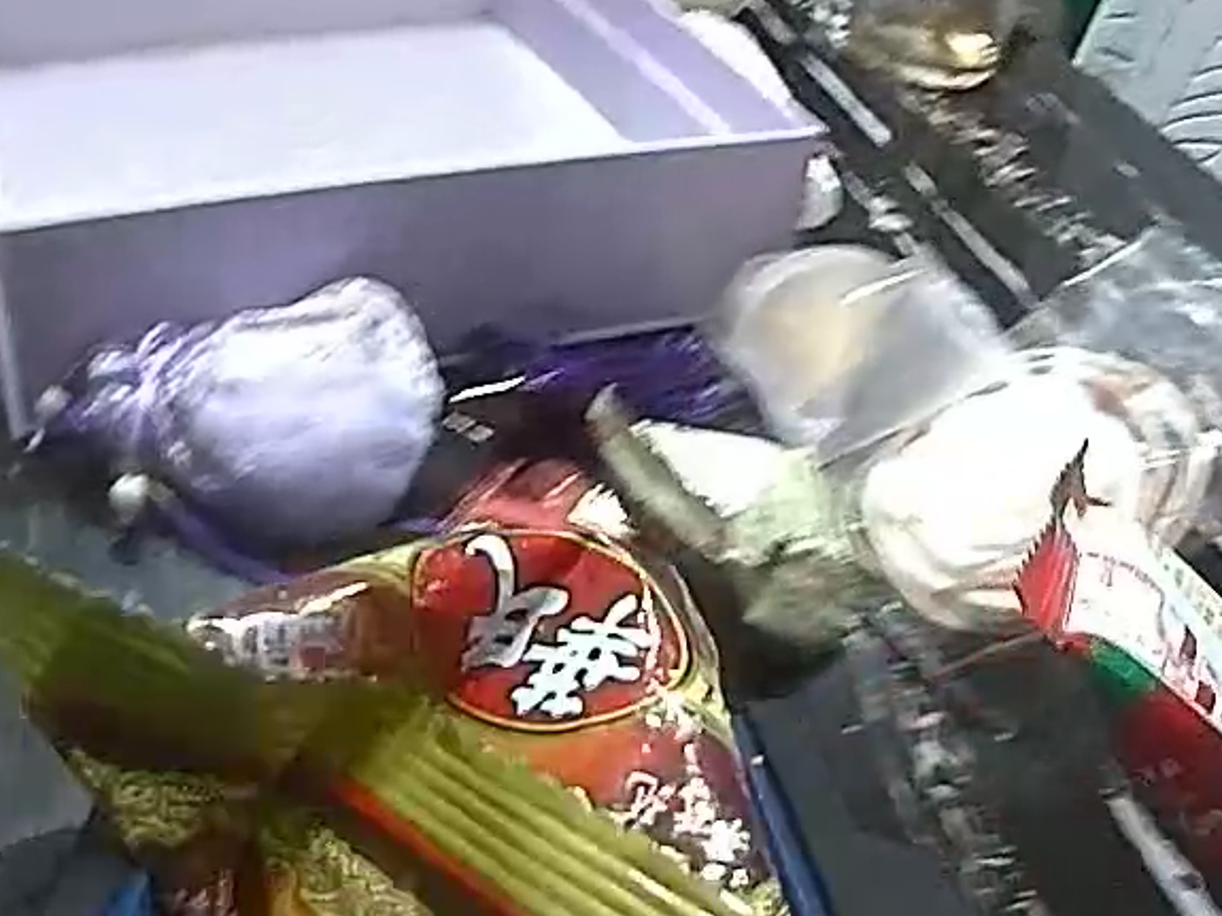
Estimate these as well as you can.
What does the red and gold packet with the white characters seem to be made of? It seems to be made of shiny, flexible plastic or foil.
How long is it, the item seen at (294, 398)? The longest visible dimension of the item seen at (294, 398) is 3.0 in.
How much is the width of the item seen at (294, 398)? Side to side, the width of the item seen at (294, 398) is about 2.1 in.
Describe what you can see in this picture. A slightly blurry close-up shows a pale open box, a rounded lilac object, a red and gold packet with white characters, and some clear plastic packaging on a dark surface.
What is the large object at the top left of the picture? A pale, open-topped box
